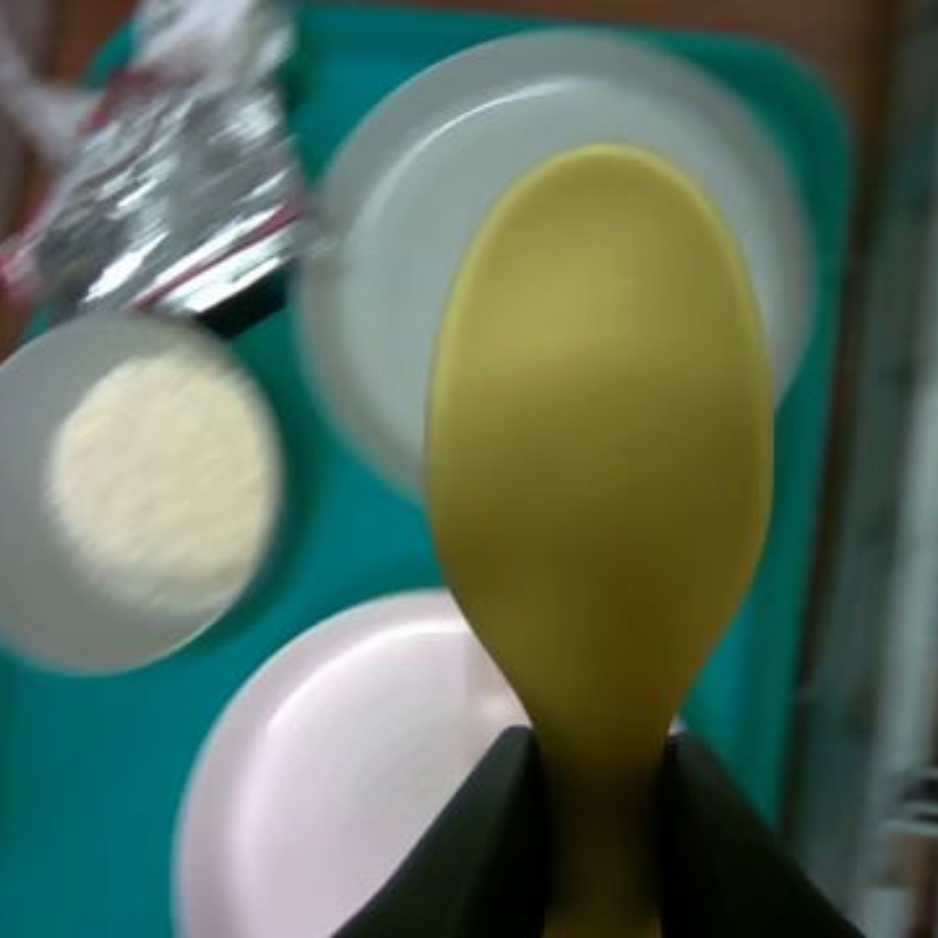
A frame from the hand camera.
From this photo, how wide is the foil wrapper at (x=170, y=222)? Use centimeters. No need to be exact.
The foil wrapper at (x=170, y=222): about 8 cm.

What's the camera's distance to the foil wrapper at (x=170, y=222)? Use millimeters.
Around 291 mm.

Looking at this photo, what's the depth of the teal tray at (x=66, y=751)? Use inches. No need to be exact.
That's 13 in.

